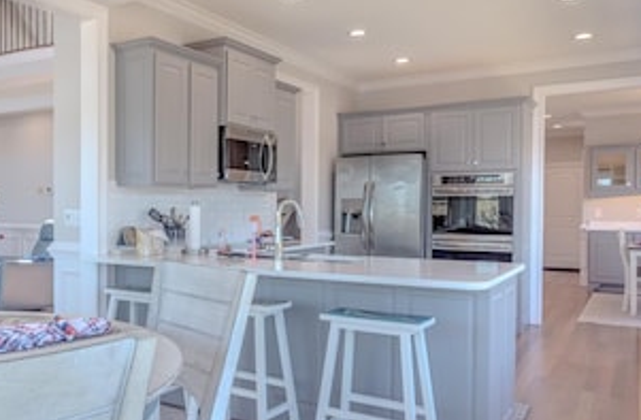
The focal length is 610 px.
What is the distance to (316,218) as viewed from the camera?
6674 millimetres

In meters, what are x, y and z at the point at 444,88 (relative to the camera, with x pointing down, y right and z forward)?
(-1.38, 1.31, 7.25)

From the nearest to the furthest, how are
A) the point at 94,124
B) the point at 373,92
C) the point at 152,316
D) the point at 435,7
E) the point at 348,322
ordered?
the point at 152,316 → the point at 348,322 → the point at 94,124 → the point at 435,7 → the point at 373,92

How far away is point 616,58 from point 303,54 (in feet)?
9.77

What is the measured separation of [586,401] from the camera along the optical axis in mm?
4192

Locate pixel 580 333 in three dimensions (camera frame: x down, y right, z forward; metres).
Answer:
(1.13, 2.32, 6.35)

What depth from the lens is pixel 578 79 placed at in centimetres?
670

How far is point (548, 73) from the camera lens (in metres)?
6.80

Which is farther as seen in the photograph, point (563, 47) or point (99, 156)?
point (563, 47)

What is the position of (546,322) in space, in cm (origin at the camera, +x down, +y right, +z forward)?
(112, 218, 683)

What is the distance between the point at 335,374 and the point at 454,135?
4.03 meters

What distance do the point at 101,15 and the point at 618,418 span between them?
154 inches

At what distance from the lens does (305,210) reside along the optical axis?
21.7 feet

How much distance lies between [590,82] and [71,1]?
5.19 meters

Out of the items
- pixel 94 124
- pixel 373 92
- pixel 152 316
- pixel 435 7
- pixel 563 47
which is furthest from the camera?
pixel 373 92

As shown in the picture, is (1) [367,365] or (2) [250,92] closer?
(1) [367,365]

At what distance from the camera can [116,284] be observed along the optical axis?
3.85 meters

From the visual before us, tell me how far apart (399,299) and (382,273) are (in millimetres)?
145

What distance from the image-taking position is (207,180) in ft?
14.5

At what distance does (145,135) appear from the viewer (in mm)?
3858

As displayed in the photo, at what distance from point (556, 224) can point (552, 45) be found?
6.30 m

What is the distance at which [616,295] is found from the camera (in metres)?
8.99

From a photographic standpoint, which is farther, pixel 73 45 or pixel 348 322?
pixel 73 45
